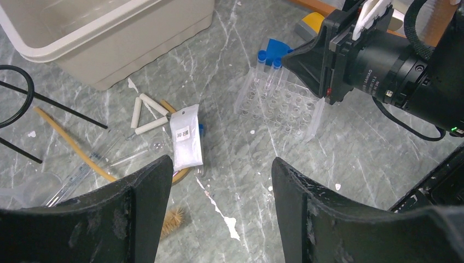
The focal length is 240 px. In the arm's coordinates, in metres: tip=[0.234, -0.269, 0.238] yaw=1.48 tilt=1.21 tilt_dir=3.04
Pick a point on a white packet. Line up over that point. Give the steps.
White packet: at (184, 119)
Spot straight below the gripper: (222, 191)
Offset right in the picture ≈ -0.062 m
Offset up in the picture ≈ 0.108 m
Picture right, in the arm's axes = (cos(yaw), sin(yaw)) = (cos(1.48), sin(1.48)) = (0.091, 0.996)
Picture up, in the arm's axes = (-sin(yaw), cos(yaw)) = (-0.996, 0.091)
Move = offset right × picture right + offset up × picture up = -0.062 × (0.091, 0.996) + 0.108 × (-0.996, 0.091) = (-0.113, -0.052) m
New position = tip + move = (0.234, -0.269) + (-0.113, -0.052) = (0.121, -0.321) m
Distance to move = √((-0.113)² + (-0.052)²) = 0.124 m
Already lined up (within 0.02 m)? 0.124 ≥ 0.02, so no
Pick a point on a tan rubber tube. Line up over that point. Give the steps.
Tan rubber tube: at (45, 117)
Spot straight below the gripper: (222, 191)
Offset right in the picture ≈ -0.296 m
Offset up in the picture ≈ 0.115 m
Picture right, in the arm's axes = (cos(yaw), sin(yaw)) = (cos(1.48), sin(1.48)) = (0.091, 0.996)
Picture up, in the arm's axes = (-sin(yaw), cos(yaw)) = (-0.996, 0.091)
Move = offset right × picture right + offset up × picture up = -0.296 × (0.091, 0.996) + 0.115 × (-0.996, 0.091) = (-0.141, -0.284) m
New position = tip + move = (0.234, -0.269) + (-0.141, -0.284) = (0.093, -0.553) m
Distance to move = √((-0.141)² + (-0.284)²) = 0.317 m
Already lined up (within 0.02 m)? 0.317 ≥ 0.02, so no
